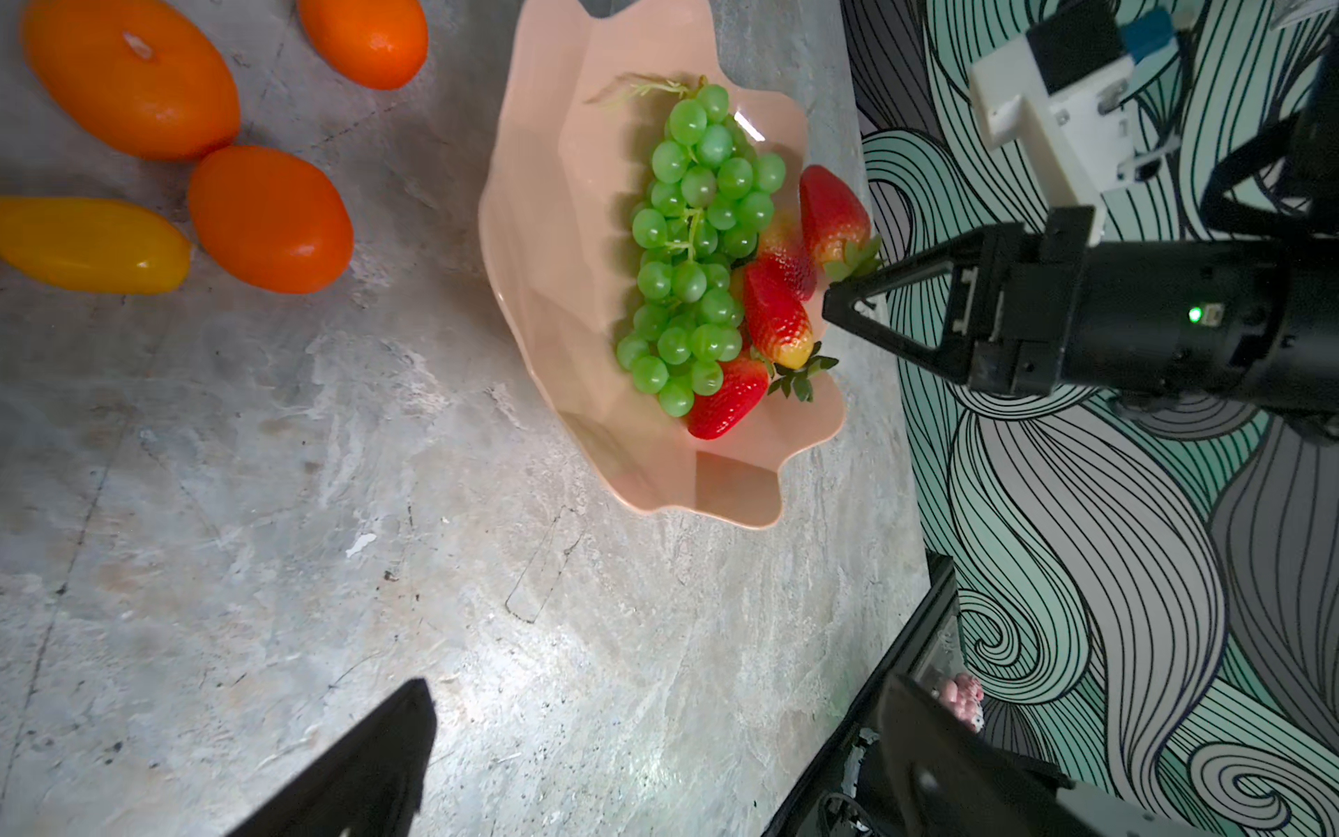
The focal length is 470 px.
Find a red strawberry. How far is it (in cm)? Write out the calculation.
Position in the image: (718, 411)
Endpoints: (701, 438), (756, 360)
Apparent span = √((756 − 701)² + (438 − 360)²) = 95 px
True span ≈ 5.2 cm
Distance from the camera = focal length × true span / apparent span = 470 × 5.2 / 95 = 25.7 cm
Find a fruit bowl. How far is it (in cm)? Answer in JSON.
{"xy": [579, 134], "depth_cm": 22.7}
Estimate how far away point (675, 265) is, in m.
0.263
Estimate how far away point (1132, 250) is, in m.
0.181
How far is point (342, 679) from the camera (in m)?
0.178
